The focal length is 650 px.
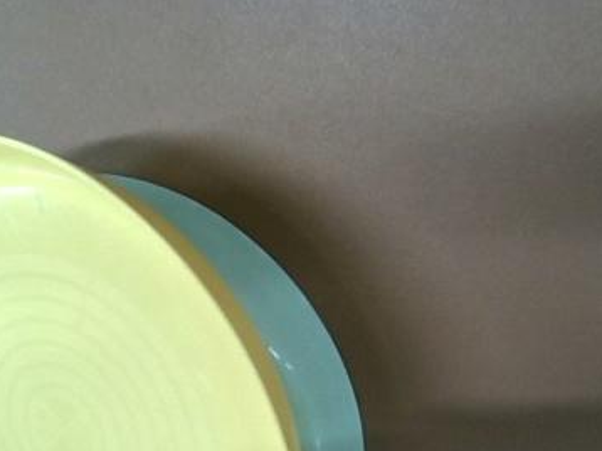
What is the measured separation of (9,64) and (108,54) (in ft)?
0.128

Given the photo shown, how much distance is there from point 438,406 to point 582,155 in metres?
0.083

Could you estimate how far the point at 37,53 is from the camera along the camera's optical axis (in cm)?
21.7

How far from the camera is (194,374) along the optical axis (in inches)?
7.18

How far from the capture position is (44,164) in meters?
0.180

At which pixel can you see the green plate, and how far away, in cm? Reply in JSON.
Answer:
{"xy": [308, 379], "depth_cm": 19.6}

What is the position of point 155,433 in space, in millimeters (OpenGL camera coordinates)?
(-44, -63, -195)

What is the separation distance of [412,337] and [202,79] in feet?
0.317

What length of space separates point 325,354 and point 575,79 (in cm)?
10.3

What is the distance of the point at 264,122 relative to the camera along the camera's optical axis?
0.628 feet

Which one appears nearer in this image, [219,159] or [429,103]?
[429,103]

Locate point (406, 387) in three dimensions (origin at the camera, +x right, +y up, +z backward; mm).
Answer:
(32, -49, -192)

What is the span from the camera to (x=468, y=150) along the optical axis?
17.0cm

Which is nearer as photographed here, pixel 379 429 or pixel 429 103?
pixel 429 103

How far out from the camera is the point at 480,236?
0.174m

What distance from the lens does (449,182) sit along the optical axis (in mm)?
174

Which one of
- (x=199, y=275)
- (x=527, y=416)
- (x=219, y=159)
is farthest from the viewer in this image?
(x=219, y=159)

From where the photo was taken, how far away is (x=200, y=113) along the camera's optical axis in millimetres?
199
